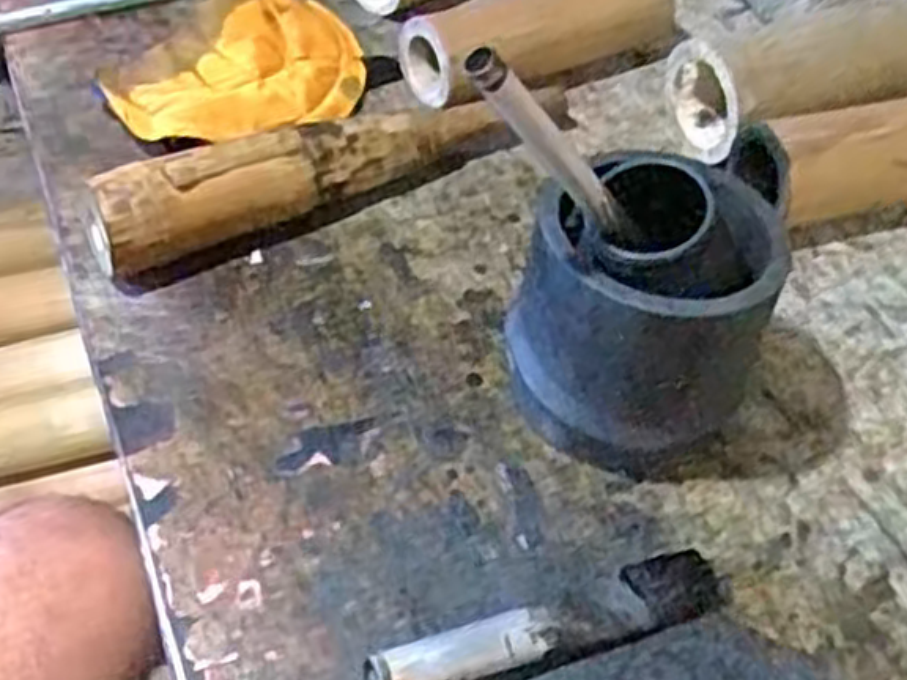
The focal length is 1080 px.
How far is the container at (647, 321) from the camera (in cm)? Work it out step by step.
Edges: (647, 150), (647, 475)
Actual size ≈ 13.9 cm
Size in pixels = 475 - 150 = 325 px
Distance = focal length · actual size / size in pixels = 1080 · 13.9 / 325 = 46.2 cm
